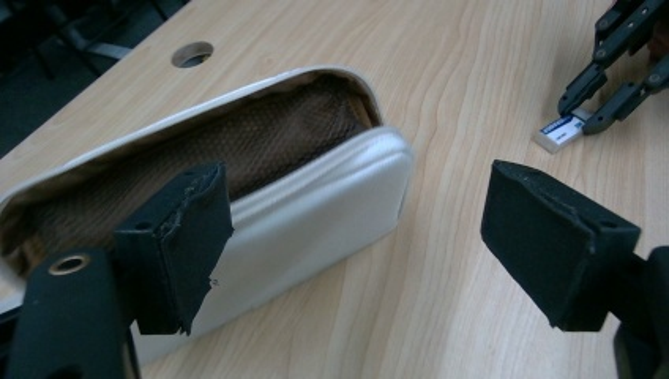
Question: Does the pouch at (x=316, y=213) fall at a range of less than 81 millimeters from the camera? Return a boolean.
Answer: false

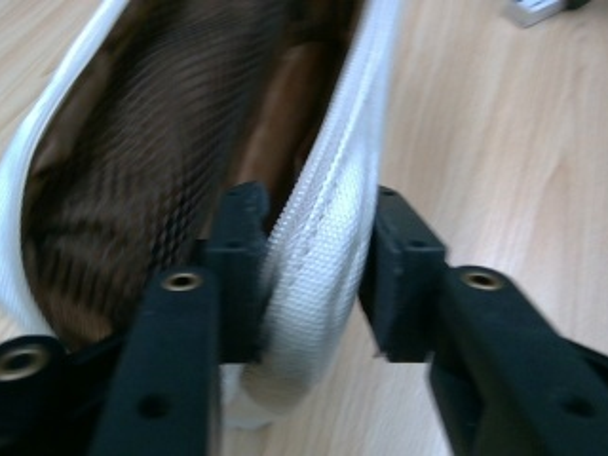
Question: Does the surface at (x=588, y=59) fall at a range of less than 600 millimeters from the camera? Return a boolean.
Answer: true

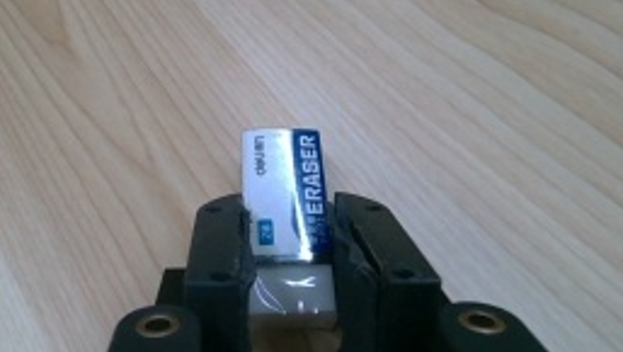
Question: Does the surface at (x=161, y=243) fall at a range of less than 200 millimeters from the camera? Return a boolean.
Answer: true

